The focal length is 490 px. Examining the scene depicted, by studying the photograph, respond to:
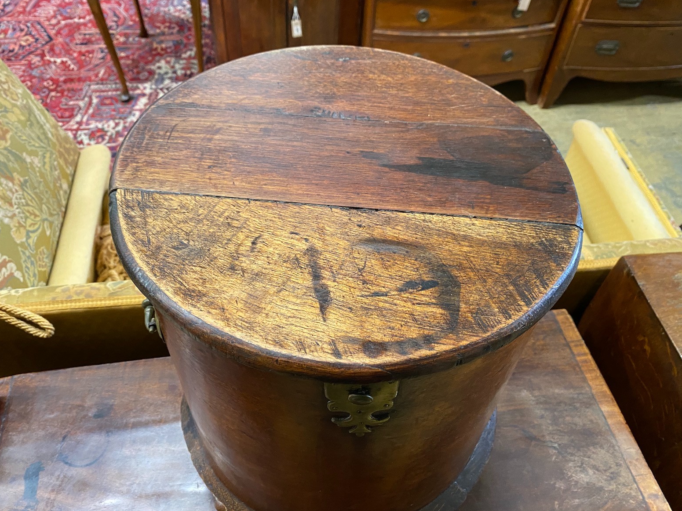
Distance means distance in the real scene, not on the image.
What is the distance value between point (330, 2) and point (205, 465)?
2108 millimetres

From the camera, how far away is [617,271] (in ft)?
4.19

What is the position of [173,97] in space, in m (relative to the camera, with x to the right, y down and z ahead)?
(-0.33, -0.31, 0.97)

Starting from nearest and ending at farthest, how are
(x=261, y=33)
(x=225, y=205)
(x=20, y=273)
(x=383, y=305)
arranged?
1. (x=383, y=305)
2. (x=225, y=205)
3. (x=20, y=273)
4. (x=261, y=33)

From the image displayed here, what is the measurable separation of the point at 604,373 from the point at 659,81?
9.59ft

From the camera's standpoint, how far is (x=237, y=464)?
92cm

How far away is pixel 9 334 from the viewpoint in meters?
1.15

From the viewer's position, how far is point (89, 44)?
3.18 meters

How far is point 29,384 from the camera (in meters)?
1.26

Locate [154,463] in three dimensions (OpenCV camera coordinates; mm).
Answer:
(-446, 497, 1172)

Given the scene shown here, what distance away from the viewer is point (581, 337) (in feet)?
4.91

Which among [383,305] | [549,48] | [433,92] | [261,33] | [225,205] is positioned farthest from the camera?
[549,48]

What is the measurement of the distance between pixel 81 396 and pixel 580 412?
129cm

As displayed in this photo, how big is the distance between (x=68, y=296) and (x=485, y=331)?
37.4 inches

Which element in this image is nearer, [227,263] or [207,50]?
[227,263]

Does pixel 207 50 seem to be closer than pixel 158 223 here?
No

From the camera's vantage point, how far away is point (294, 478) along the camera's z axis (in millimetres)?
847

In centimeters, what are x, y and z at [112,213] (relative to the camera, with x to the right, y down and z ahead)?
(-36, -7, 76)

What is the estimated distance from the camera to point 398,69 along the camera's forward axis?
1.07m

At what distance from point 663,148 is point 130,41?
3455mm

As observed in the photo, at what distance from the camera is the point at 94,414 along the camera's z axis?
1225 millimetres

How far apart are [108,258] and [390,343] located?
1.21m

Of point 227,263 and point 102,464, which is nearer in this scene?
point 227,263
